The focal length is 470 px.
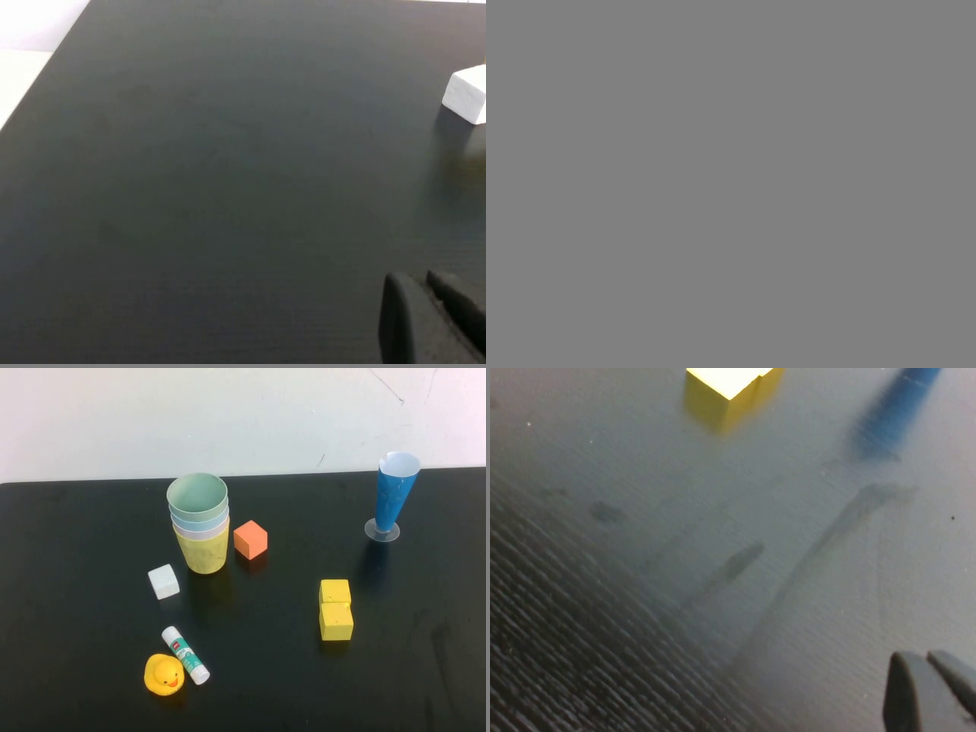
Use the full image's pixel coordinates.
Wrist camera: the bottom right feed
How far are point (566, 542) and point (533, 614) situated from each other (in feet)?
0.135

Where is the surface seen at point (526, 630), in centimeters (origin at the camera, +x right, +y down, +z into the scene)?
(-9.5, 3.7, 21.8)

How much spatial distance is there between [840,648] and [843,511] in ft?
0.293

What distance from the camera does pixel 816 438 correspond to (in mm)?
321

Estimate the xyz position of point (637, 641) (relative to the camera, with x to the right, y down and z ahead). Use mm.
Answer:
(-46, 44, 227)

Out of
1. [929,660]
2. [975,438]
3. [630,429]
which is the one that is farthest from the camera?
[975,438]

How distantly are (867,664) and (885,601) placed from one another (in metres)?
0.041

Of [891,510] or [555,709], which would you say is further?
[891,510]

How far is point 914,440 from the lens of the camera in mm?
344

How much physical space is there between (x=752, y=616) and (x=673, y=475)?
0.096 meters

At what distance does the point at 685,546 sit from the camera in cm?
25.8

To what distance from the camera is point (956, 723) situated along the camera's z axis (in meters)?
0.082

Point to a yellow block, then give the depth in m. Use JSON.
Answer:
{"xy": [728, 376], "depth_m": 0.310}

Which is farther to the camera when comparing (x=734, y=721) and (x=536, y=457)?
(x=536, y=457)

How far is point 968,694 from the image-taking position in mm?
92

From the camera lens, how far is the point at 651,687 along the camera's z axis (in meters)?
0.219

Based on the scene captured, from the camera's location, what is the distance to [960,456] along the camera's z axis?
34.8 cm

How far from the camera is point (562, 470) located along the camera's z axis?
0.261m
